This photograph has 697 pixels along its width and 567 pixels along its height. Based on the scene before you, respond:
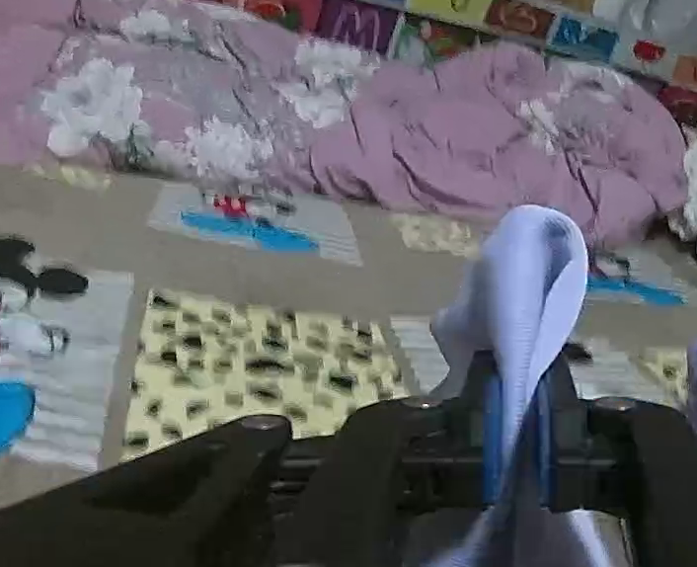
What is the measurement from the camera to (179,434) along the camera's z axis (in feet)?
1.932

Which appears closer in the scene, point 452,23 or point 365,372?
point 365,372

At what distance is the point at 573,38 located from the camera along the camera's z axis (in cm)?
150.9

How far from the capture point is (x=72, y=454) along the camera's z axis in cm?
53.0

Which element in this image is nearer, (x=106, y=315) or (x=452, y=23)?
(x=106, y=315)

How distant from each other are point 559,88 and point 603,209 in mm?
297

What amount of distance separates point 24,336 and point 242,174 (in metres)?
0.563

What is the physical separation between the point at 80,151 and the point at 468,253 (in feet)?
2.043

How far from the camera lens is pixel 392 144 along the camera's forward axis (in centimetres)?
124.9

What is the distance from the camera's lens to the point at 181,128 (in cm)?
114.3

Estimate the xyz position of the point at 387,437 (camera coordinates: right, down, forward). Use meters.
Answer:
(0.005, 0.020, 0.095)

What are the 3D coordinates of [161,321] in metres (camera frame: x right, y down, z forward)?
(-0.194, 0.041, 0.742)

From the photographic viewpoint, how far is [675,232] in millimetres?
1320

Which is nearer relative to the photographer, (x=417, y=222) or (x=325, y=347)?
(x=325, y=347)

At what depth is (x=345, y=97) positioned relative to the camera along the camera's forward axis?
1287mm

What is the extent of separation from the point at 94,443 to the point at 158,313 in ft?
0.735

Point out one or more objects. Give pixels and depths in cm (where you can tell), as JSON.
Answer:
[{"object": "lavender garment", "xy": [528, 291]}, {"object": "pink floral duvet", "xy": [317, 116], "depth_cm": 123.8}]

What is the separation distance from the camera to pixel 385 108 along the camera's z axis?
1295 mm
